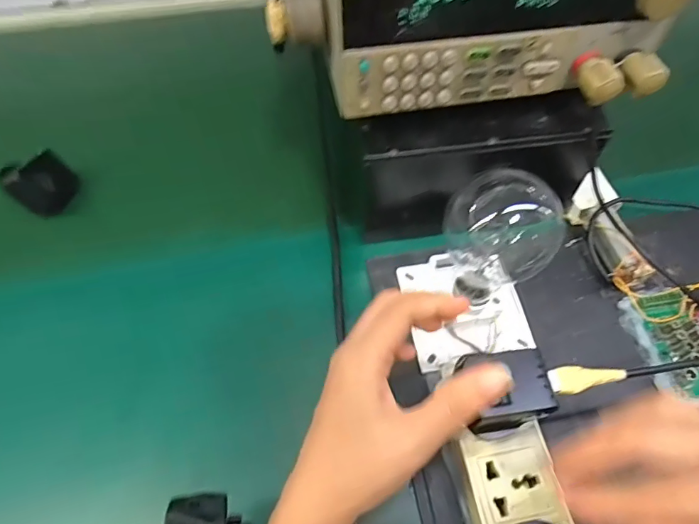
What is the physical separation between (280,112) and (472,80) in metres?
0.38

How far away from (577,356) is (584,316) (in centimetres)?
3.6

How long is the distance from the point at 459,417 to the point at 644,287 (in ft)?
0.82

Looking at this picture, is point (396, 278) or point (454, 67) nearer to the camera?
point (454, 67)

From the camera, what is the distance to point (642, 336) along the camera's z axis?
0.34 meters

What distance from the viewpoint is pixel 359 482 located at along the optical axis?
20.8 centimetres

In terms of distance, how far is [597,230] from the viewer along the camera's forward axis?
14.84 inches

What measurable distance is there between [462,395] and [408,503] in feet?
0.40

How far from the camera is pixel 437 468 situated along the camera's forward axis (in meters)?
0.30

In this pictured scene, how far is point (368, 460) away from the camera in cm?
20.7

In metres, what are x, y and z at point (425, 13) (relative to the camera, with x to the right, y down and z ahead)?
(0.044, -0.141, 0.261)

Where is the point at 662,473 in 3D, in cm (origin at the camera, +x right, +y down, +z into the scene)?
(12.7, 8.5, 18.1)

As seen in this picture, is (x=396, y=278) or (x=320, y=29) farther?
(x=396, y=278)

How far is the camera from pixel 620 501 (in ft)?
0.62

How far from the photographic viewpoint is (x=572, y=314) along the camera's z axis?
357 millimetres

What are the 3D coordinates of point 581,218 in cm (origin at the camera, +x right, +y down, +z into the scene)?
(20.1, -3.8, 39.1)

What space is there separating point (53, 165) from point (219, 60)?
0.823 ft

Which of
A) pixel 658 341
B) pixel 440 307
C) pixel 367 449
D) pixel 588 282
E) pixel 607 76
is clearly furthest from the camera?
pixel 588 282

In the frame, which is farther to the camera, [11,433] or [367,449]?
[11,433]

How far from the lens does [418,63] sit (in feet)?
0.90

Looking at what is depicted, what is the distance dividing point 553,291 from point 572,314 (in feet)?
0.07

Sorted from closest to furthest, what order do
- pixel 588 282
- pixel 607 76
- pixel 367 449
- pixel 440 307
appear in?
pixel 367 449 → pixel 440 307 → pixel 607 76 → pixel 588 282

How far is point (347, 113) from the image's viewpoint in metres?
0.29
